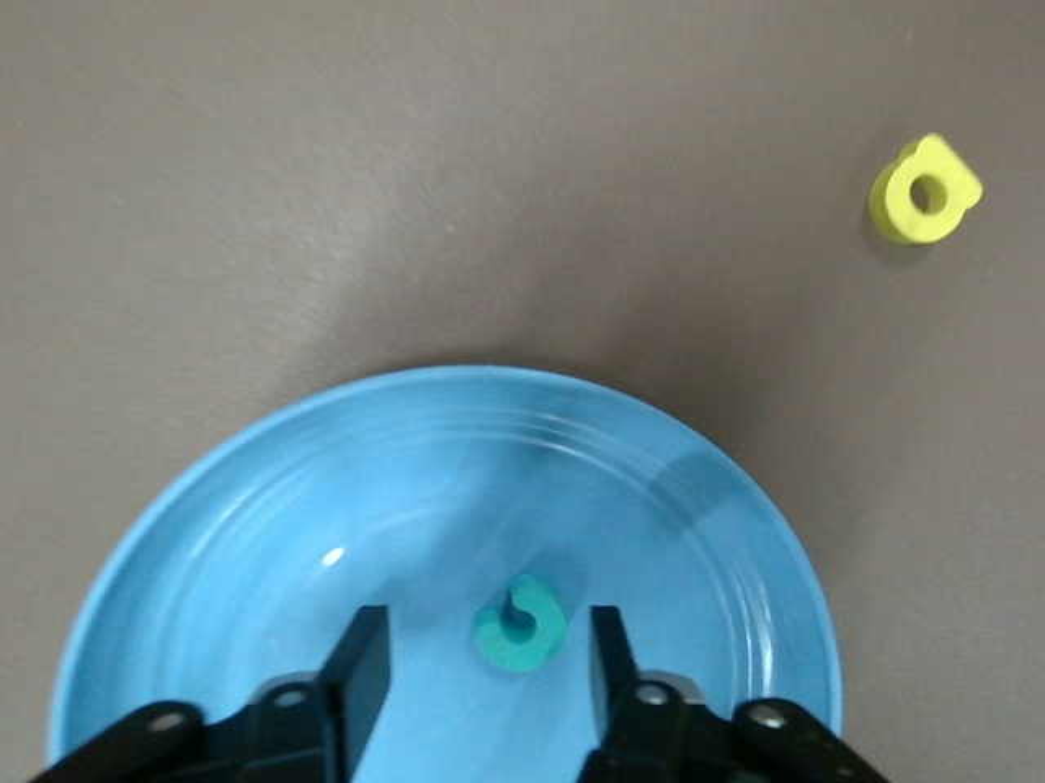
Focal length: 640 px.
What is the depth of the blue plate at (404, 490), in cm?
15.4
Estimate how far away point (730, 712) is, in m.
0.183
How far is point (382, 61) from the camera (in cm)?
16.1
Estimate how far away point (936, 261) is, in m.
0.183
